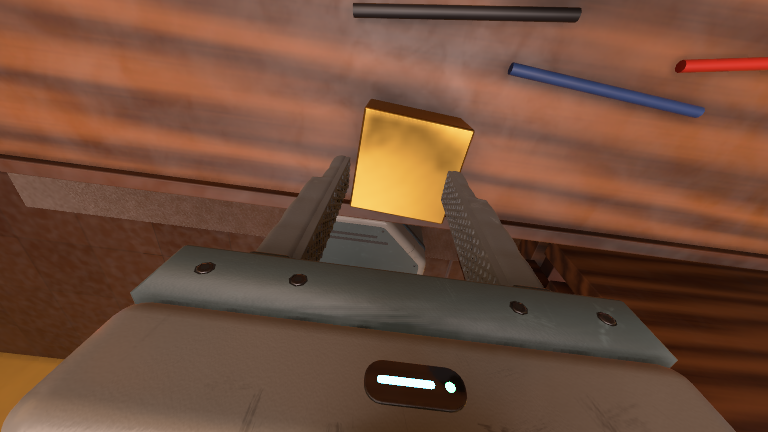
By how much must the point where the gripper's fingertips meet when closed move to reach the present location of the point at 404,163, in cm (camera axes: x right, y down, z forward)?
(0.8, -1.7, 3.0)

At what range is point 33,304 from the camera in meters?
1.588

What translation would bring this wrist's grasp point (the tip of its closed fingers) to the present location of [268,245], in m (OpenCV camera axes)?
(-0.051, 0.038, -0.106)

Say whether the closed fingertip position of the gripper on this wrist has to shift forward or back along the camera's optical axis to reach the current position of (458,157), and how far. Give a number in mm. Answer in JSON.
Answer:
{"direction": "forward", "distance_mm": 26}

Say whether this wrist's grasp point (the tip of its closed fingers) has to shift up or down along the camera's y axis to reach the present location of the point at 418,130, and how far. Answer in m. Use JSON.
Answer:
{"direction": "up", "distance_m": 0.041}

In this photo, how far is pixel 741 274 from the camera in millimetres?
572

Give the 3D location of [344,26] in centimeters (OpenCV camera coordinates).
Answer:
(-3.4, -16.1, 23.7)

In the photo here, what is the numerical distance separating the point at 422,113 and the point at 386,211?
3.63 inches

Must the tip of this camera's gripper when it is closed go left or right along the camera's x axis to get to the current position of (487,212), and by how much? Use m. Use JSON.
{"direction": "right", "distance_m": 0.045}

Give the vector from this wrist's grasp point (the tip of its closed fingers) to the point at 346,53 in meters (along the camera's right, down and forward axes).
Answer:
(-0.043, -0.116, 0.040)

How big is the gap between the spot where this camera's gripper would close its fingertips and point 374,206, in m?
0.058

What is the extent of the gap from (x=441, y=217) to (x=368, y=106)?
0.384 feet

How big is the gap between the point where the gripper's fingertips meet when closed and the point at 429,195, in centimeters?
5.5

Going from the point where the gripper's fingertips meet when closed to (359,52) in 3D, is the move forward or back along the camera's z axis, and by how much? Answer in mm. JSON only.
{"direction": "forward", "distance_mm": 40}

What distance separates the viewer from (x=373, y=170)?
241mm

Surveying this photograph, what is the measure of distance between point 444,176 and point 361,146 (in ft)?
0.247

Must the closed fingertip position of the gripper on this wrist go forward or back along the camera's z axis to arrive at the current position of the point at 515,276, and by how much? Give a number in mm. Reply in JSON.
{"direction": "back", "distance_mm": 104}

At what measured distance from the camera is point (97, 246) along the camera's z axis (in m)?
1.364

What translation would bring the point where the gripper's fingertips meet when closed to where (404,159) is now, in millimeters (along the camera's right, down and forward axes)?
(8, -20, 29)

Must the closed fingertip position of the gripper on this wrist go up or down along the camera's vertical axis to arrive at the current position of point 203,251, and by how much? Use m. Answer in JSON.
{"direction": "down", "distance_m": 0.037}
